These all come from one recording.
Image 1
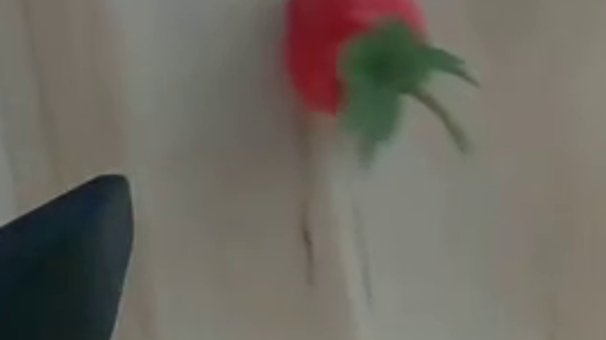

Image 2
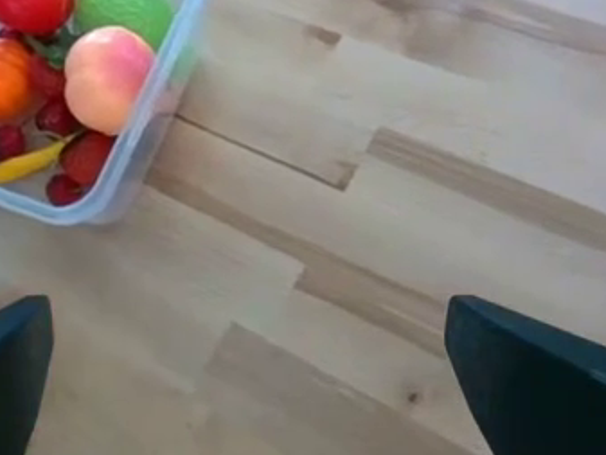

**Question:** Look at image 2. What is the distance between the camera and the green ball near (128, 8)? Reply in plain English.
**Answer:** The depth is 31.0 centimeters.

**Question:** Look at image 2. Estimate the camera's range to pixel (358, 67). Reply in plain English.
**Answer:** 34.2 centimeters, roughly.

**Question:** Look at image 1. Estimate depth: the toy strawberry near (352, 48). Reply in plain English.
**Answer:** It's roughly 14.4 centimeters from the lens.

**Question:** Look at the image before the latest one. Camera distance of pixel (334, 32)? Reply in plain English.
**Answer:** I'd estimate 14.6 centimeters.

